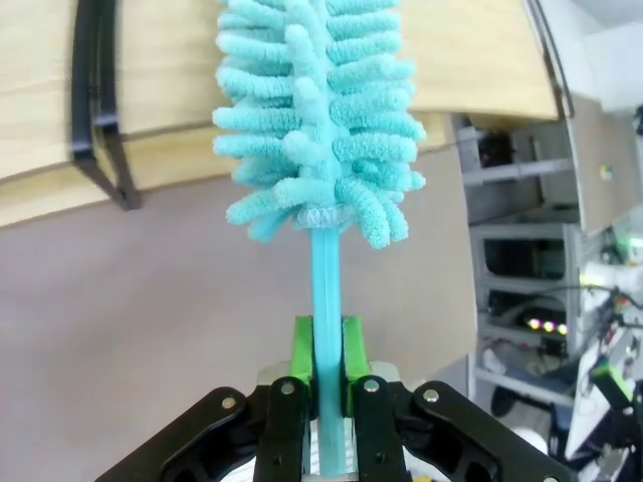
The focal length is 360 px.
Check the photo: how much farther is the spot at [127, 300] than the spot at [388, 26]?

33.3 cm

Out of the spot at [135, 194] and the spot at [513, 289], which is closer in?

The spot at [135, 194]

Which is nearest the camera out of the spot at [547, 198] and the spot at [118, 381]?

The spot at [118, 381]

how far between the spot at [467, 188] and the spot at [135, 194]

192.8 cm

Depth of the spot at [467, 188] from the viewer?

194.2 cm

